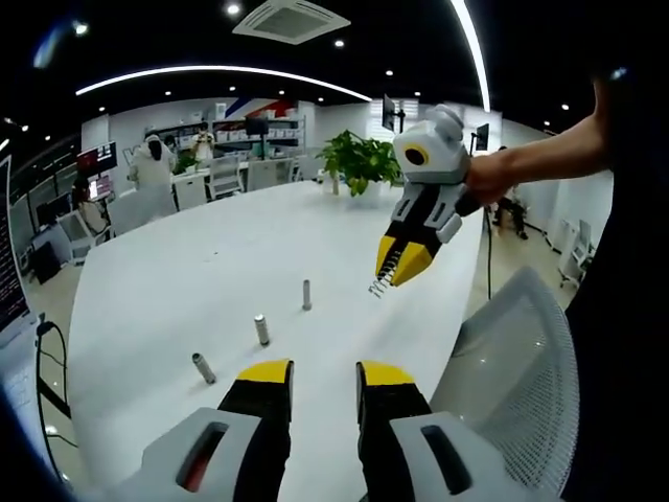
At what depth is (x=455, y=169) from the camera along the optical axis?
0.184m

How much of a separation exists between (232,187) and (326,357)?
3.072 m

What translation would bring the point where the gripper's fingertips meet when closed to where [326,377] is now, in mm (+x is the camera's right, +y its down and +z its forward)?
(-7, 98, 153)

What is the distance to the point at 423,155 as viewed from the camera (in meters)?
0.193

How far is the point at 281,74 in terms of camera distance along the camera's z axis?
3.428 metres

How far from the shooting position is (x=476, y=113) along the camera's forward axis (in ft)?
11.516

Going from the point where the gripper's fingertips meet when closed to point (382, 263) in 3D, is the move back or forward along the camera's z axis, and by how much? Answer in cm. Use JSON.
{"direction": "forward", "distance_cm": 11.2}

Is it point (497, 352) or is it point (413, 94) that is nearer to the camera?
point (497, 352)

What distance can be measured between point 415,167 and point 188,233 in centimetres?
75.6

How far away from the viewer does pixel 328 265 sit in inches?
20.40

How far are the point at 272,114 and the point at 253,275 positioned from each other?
6359 millimetres

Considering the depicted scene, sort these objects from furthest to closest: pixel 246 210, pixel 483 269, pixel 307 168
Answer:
pixel 483 269 → pixel 307 168 → pixel 246 210

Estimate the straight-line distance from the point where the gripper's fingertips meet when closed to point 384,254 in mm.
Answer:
143

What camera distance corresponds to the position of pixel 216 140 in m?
4.157

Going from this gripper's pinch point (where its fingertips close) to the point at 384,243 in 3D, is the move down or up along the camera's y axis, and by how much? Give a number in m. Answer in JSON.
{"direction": "up", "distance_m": 0.078}

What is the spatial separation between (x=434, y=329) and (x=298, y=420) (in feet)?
0.870

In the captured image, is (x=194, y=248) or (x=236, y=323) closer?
(x=236, y=323)

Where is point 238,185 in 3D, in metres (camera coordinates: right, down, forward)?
(-1.289, -1.069, 2.851)

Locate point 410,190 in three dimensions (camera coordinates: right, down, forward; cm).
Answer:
(10.0, -8.5, 24.9)

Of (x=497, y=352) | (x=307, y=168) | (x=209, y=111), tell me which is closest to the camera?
(x=497, y=352)

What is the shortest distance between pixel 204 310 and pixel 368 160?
761 millimetres

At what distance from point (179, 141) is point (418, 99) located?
6115mm

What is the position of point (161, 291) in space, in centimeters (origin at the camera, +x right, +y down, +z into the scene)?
(-38.3, 7.1, 39.6)

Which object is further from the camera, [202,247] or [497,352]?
[202,247]

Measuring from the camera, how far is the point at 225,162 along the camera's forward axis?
2.587m

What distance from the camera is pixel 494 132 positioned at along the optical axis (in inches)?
133.09

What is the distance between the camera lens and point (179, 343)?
28.6 cm
